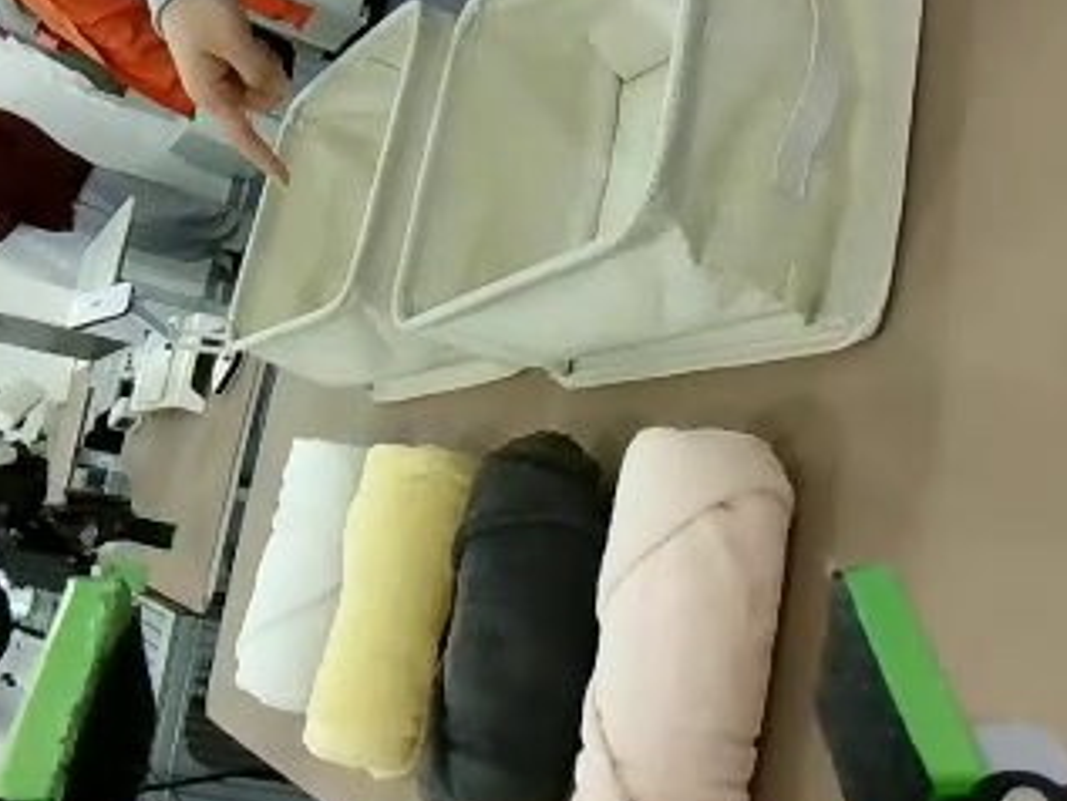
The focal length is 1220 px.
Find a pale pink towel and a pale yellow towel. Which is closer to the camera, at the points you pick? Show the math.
Pale pink towel: at (691, 580), depth ~ 48.1 cm
Pale yellow towel: at (368, 688), depth ~ 72.6 cm
Compare the depths: 48.1 < 72.6
Closer to the camera: pale pink towel
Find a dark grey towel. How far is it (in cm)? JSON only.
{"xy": [520, 647], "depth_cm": 58.5}
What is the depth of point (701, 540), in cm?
48.5
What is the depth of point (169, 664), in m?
2.020
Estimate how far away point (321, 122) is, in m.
0.997
